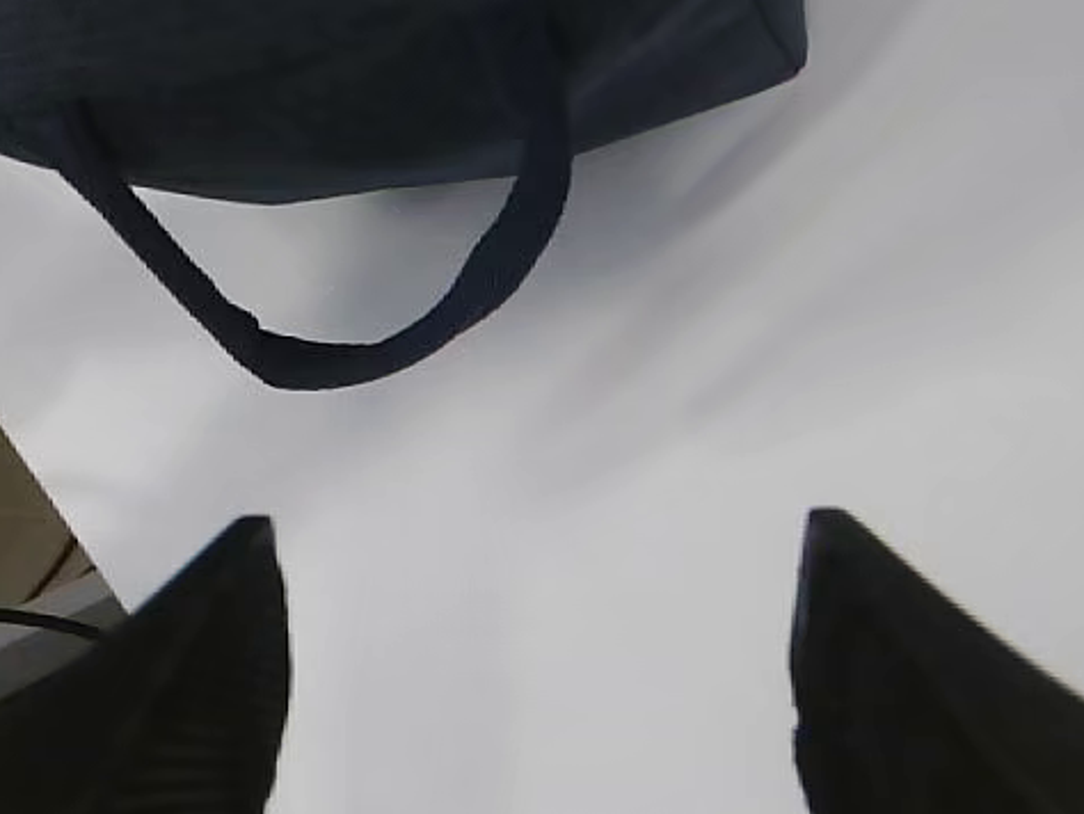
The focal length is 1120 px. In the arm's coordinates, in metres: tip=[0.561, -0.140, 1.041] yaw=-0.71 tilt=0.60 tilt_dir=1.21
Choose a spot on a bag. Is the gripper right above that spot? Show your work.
Bag: at (332, 8)
Spot straight below the gripper: (699, 529)
Offset right in the picture ≈ -0.069 m
Offset up in the picture ≈ 0.124 m
Picture right, in the arm's axes = (cos(yaw), sin(yaw)) = (cos(-0.71), sin(-0.71)) = (0.758, -0.652)
Picture up, in the arm's axes = (-sin(yaw), cos(yaw)) = (0.652, 0.758)
Move = offset right × picture right + offset up × picture up = -0.069 × (0.758, -0.652) + 0.124 × (0.652, 0.758) = (0.029, 0.139) m
Goal = tip + move = (0.561, -0.140) + (0.029, 0.139) = (0.590, -0.001) m
Distance to move = √(0.029² + 0.139²) = 0.142 m
Lined up (within 0.02 m)? 0.142 ≥ 0.02, so no
